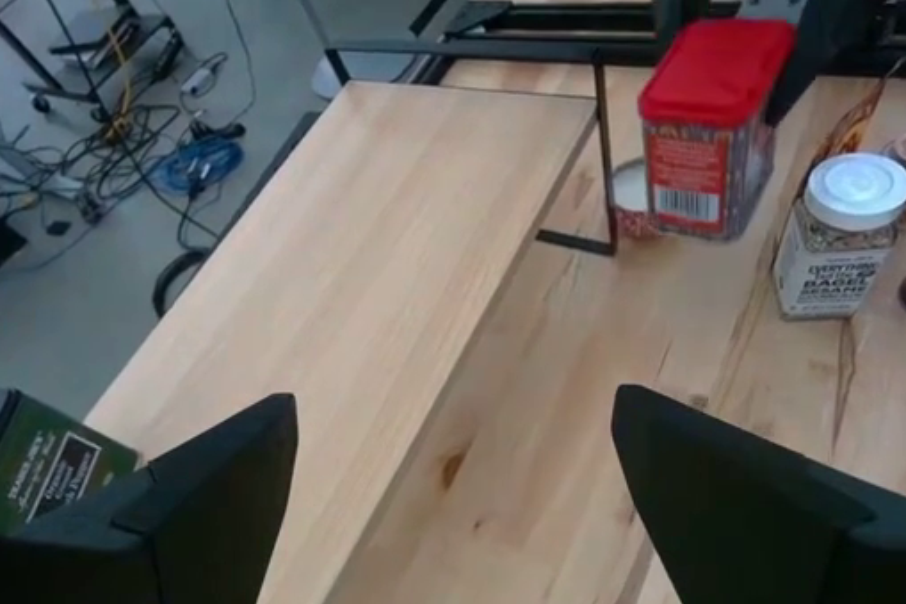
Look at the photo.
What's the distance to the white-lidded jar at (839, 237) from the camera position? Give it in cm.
31.0 cm from the camera.

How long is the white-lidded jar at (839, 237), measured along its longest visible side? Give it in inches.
That's around 4.3 in.

